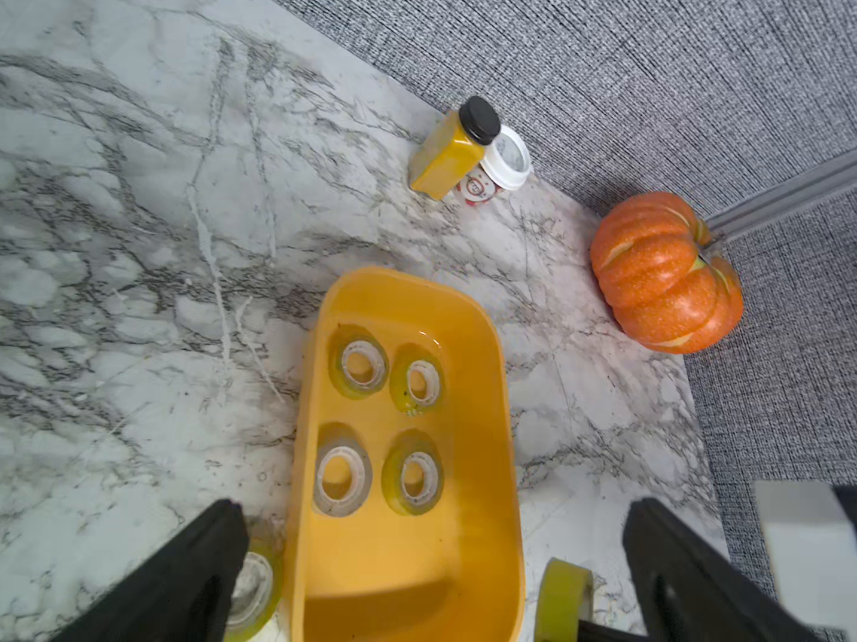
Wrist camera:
Query: For alignment with the loose roll located at 255,583, what lateral step should the arm take (cm)? No need to be exact.
Result: For the loose roll located at 255,583: 10 centimetres left.
Query: What is the forward (approach-axis) distance from the jaw tips to the loose roll located at 255,583 (cm)? No need to be exact.
Result: The loose roll located at 255,583: 8 centimetres.
